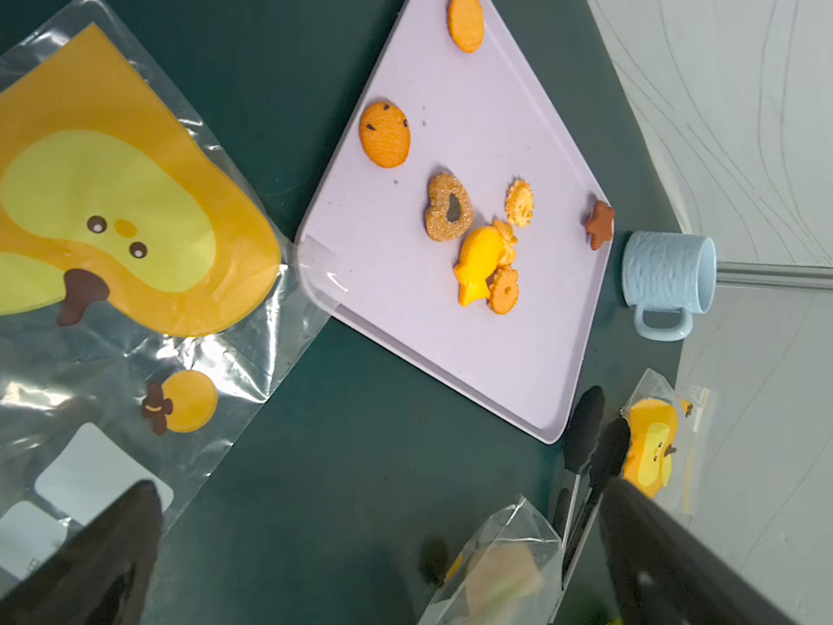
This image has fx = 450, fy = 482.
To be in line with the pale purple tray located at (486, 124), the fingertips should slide 89mm to the right.
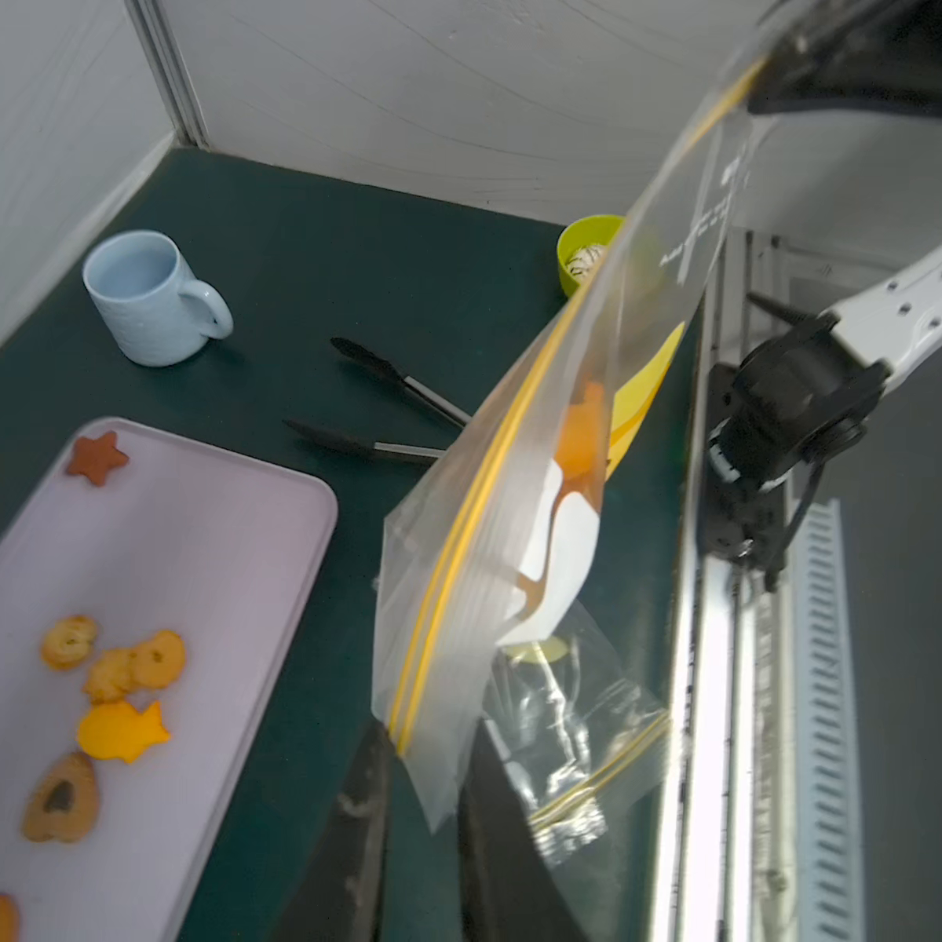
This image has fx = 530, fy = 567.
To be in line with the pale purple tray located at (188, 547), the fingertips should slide 203mm to the left.
